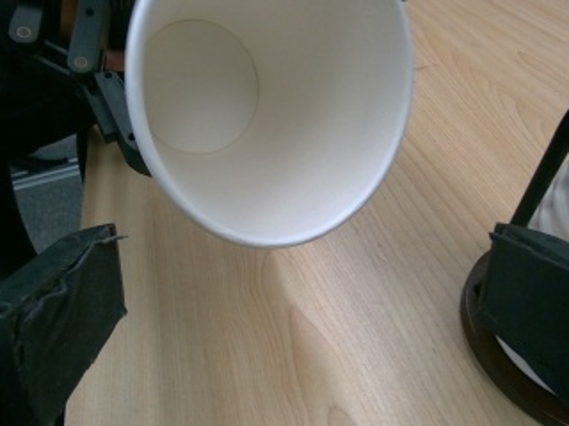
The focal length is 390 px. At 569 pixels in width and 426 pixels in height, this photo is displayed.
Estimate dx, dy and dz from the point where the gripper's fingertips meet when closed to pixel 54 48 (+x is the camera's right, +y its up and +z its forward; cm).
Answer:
(-9.4, 7.1, 3.3)

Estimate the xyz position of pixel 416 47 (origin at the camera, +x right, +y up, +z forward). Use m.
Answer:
(0.137, 0.173, 0.407)

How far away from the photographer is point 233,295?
9.02 inches

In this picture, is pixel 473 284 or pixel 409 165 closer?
pixel 473 284

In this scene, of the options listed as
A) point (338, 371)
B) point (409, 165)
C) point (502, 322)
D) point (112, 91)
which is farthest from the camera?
point (409, 165)

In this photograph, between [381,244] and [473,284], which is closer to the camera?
[473,284]

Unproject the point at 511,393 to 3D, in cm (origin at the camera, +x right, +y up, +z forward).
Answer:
(10.2, -8.2, 17.9)

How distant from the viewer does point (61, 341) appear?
0.215 feet

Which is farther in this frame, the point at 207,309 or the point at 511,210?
the point at 511,210

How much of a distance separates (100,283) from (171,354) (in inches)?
5.70

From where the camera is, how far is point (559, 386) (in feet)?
0.230

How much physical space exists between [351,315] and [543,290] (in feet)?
0.504

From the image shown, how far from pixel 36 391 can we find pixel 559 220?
16.4cm

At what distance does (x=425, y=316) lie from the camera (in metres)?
0.213

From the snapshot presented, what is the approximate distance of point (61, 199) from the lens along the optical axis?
1162 millimetres

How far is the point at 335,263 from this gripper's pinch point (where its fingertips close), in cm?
13.2

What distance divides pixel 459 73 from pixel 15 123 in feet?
1.260

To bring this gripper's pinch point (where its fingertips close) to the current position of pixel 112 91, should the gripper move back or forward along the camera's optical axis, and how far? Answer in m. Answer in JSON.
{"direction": "forward", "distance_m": 0.031}

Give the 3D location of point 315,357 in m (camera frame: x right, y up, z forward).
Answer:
(0.016, -0.076, 0.202)

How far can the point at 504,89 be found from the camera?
13.57 inches

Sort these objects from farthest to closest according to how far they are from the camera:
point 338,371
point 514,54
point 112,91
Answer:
point 514,54 > point 338,371 > point 112,91

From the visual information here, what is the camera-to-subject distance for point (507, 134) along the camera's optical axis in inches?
12.05

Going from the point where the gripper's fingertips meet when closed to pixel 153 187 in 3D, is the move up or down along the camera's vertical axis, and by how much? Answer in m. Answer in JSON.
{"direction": "up", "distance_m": 0.027}

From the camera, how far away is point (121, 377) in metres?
0.201

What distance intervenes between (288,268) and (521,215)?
126 millimetres

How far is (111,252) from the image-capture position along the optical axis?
0.083 m
